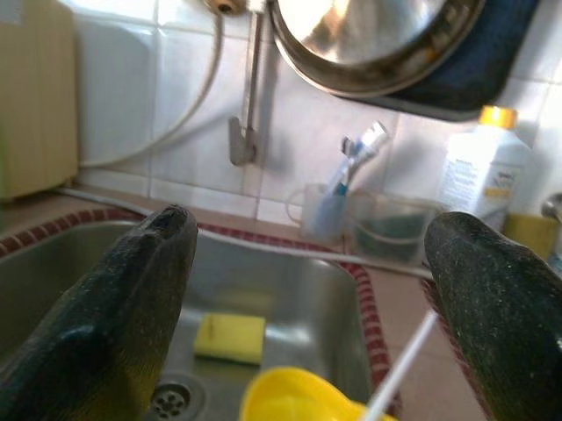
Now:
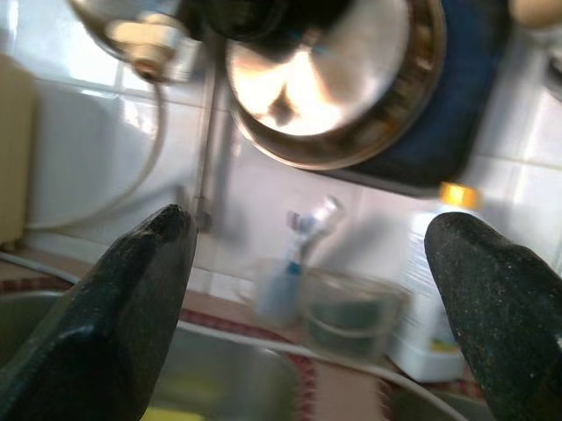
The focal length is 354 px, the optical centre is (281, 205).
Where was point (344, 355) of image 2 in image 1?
[390, 261]
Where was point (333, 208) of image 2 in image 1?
[381, 132]
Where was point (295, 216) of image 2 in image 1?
[345, 140]
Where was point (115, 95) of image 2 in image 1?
[155, 29]
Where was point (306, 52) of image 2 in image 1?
out of view
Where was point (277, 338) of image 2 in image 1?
[328, 251]
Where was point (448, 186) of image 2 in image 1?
[488, 109]
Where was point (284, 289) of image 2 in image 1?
[332, 209]
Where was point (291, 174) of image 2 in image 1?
[333, 102]
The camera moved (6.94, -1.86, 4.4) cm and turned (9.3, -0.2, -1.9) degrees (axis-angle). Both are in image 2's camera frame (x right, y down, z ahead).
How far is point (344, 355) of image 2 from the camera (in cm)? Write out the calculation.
Same point in image 1: (390, 261)
Lens distortion: small
With the camera's turn undone = (390, 261) rotated by (-9.3, 0.2, 1.9) degrees = (393, 326)
Parallax in x = 393 - 344 = 49 px
Pixels from centre = 393 - 281 = 112 px
Depth = (focal length * move right - pixels from centre * move ahead) / parallax = (354 * 6.94 - 112 * 4.4) / 49 = (2456.76 - 492.8) / 49 = 1963.96 / 49 = 40.1 cm
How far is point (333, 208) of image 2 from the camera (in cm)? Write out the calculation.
Same point in image 1: (381, 132)
Lens distortion: small
With the camera's turn undone = (381, 132) rotated by (-9.3, 0.2, 1.9) degrees = (382, 194)
Parallax in x = 382 - 333 = 49 px
Pixels from centre = 382 - 281 = 101 px
Depth = (focal length * move right - pixels from centre * move ahead) / parallax = (354 * 6.94 - 101 * 4.4) / 49 = (2456.76 - 444.4) / 49 = 2012.36 / 49 = 41.1 cm
